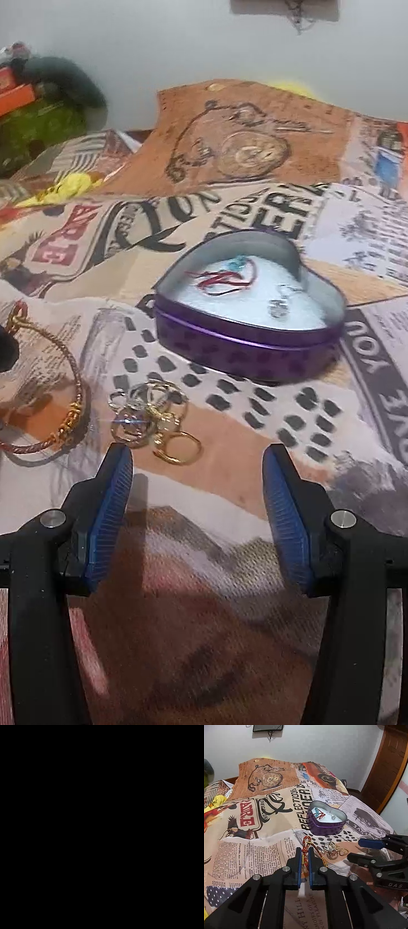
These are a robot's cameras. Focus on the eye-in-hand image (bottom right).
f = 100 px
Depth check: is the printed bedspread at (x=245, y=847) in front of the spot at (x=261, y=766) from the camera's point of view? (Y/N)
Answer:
Y
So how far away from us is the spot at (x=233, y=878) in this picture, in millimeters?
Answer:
109 millimeters
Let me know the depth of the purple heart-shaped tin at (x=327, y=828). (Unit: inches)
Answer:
7.7 inches
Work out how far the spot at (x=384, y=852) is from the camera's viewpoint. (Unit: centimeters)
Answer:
17.8 centimeters
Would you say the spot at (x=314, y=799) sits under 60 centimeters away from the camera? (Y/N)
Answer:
Y
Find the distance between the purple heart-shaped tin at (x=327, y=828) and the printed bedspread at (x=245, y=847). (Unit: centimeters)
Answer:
16.7 centimeters
